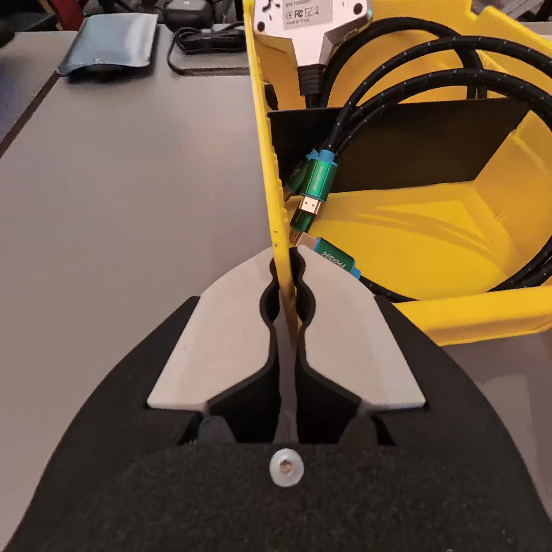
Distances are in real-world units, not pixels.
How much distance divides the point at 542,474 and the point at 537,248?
0.15 metres

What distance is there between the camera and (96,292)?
0.713 ft

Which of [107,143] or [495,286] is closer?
[495,286]

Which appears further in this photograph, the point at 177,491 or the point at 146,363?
the point at 146,363

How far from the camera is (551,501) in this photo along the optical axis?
5.54 inches

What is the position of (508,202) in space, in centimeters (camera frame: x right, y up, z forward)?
(19.0, 6.0, 21.8)

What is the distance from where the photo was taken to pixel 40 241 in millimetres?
244

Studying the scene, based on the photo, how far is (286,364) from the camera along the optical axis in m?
0.18

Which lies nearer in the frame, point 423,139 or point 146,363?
point 146,363

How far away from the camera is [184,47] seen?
405 mm

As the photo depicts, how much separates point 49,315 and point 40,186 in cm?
14.6

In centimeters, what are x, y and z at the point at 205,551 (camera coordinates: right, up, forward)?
(-1.0, -3.9, 4.2)

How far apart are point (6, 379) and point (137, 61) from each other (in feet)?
1.28

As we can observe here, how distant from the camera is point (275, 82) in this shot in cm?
28.1

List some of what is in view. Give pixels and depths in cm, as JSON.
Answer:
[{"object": "labelled switch", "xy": [311, 12], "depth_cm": 21.4}, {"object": "yellow bin", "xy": [501, 310], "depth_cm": 13.6}]

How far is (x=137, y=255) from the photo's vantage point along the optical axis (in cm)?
23.4

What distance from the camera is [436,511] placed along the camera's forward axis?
43 millimetres

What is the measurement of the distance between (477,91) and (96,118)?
0.39 meters
